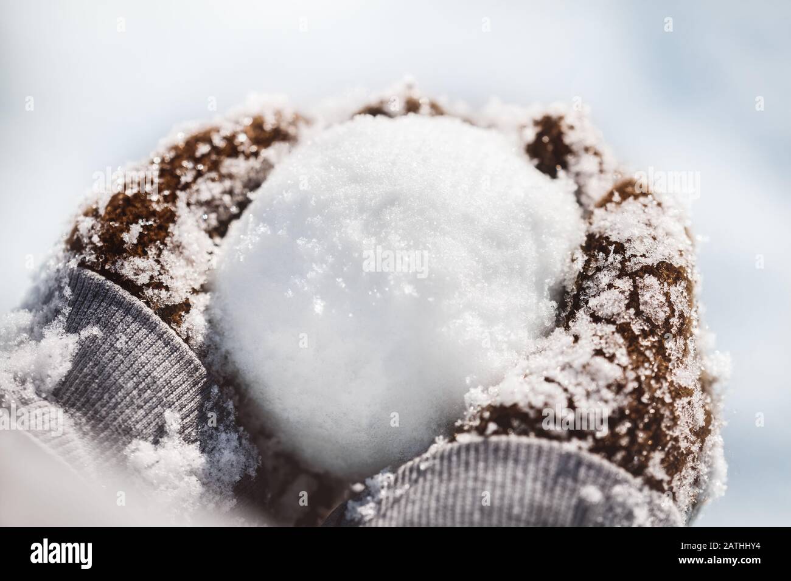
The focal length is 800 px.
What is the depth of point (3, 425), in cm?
17.7
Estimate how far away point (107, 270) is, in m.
0.197
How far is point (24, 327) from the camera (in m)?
0.196
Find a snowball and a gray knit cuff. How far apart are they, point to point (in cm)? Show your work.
Snowball: at (390, 283), depth ≈ 18.6 cm
Gray knit cuff: at (508, 489), depth ≈ 16.9 cm
Offset across the image ≈ 5.0 cm
Depth offset = 18.6 − 16.9 = 1.7 cm
Total distance = √(offset across the image² + depth offset²) = √(5.0² + 1.7²) = 5.3 cm
